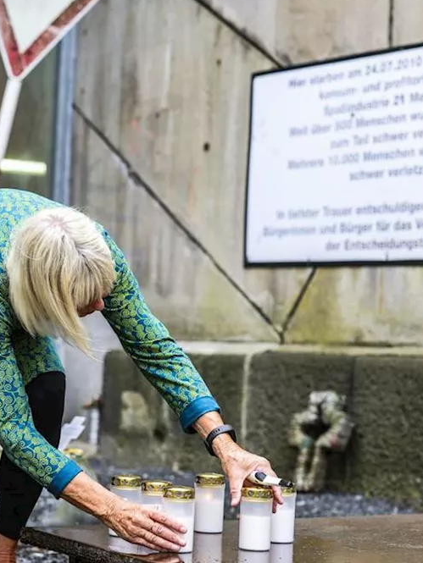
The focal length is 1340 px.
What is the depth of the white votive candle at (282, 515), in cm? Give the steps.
Edges: (285, 487), (282, 544)
Actual size ≈ 11.8 cm
Apparent size = √((285 - 282)² + (544 - 487)²) = 57 px
Distance from the camera = focal length · actual size / apparent size = 1340 · 11.8 / 57 = 277.4 cm
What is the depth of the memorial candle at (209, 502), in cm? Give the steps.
Edges: (210, 472), (209, 533)
Actual size ≈ 13.0 cm
Apparent size = √((210 - 209)² + (533 - 472)²) = 61 px
Distance from the camera = focal length · actual size / apparent size = 1340 · 13.0 / 61 = 285.6 cm
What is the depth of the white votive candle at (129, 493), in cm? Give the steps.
Edges: (117, 474), (116, 536)
Actual size ≈ 13.0 cm
Apparent size = √((117 - 116)² + (536 - 474)²) = 62 px
Distance from the camera = focal length · actual size / apparent size = 1340 · 13.0 / 62 = 281.0 cm
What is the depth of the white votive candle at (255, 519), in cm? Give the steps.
Edges: (257, 486), (253, 551)
Actual size ≈ 13.0 cm
Apparent size = √((257 - 253)² + (551 - 486)²) = 65 px
Distance from the camera = focal length · actual size / apparent size = 1340 · 13.0 / 65 = 268.0 cm
